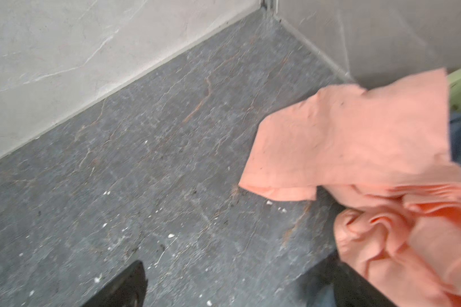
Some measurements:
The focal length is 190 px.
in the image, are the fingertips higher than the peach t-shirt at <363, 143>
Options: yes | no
no

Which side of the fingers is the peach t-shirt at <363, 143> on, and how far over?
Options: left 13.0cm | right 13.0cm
right 13.0cm

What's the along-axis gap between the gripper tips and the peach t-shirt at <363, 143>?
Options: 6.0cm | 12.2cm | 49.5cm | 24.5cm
12.2cm

